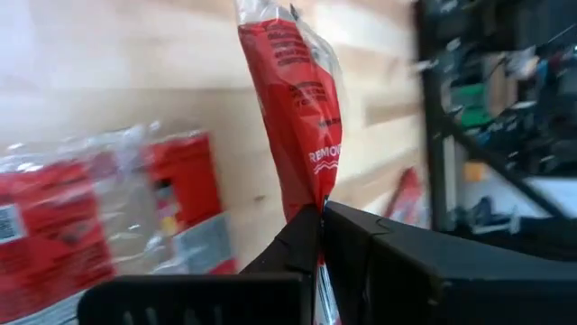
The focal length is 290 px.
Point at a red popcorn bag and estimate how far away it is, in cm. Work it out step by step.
Location: (291, 58)
Edge pixels: (262, 111), (336, 92)
Apparent span = sqrt((336 - 262)**2 + (111 - 92)**2) = 76 px
True span ~ 2.9 cm
Depth = focal length * true span / apparent span = 290 * 2.9 / 76 = 11.1 cm
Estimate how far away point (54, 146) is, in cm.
12.6
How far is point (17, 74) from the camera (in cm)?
11.7
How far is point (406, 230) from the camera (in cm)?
6.9
